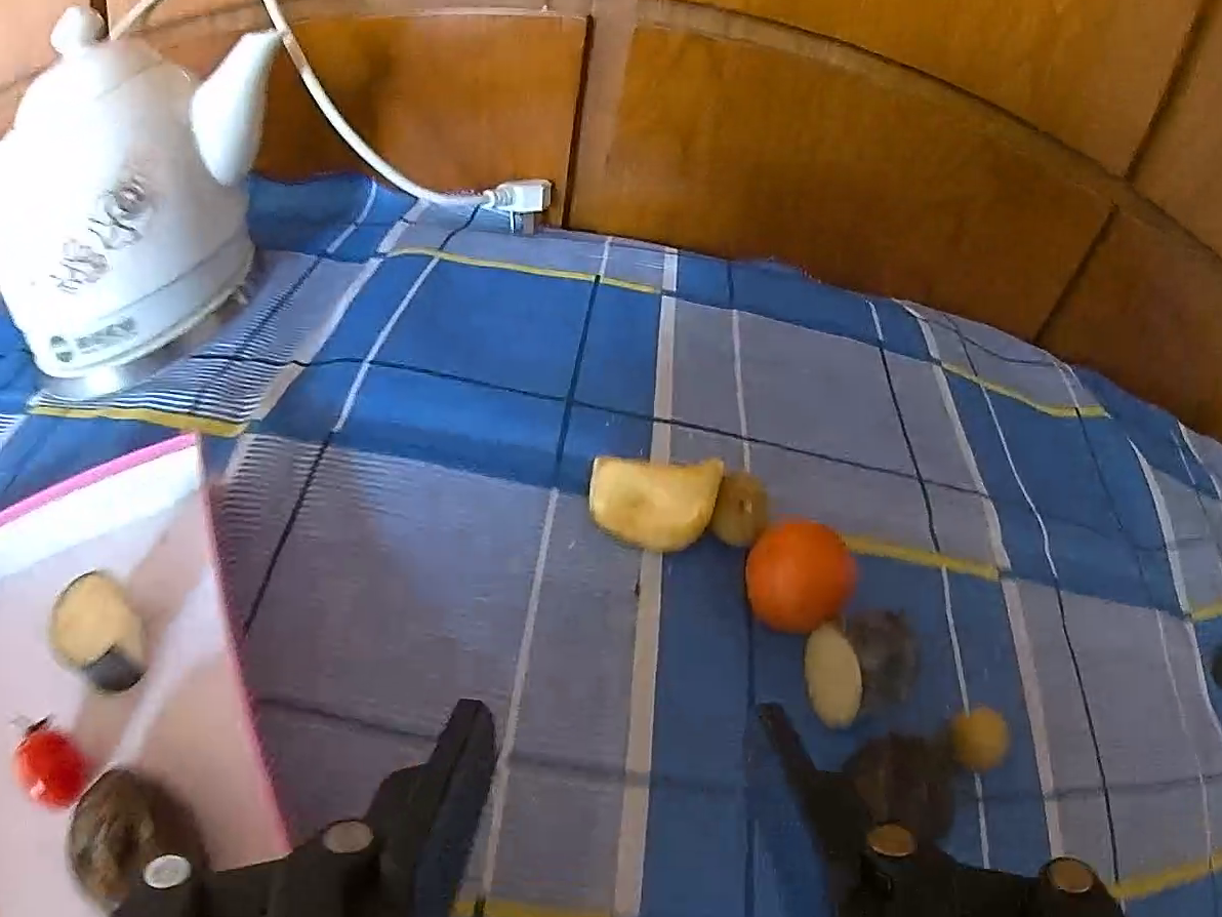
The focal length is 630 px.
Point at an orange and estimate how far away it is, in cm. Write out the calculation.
Position in the image: (801, 568)
Edge pixels: (750, 606), (844, 543)
Apparent size = √((844 − 750)² + (606 − 543)²) = 113 px
Physical size ≈ 4.0 cm
Distance from the camera = focal length × physical size / apparent size = 630 × 4.0 / 113 = 22.3 cm
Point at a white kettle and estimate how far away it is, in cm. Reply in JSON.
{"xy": [117, 235], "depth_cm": 18.7}
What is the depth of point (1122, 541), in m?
0.29
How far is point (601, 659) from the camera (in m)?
0.21
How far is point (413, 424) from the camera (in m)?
0.25
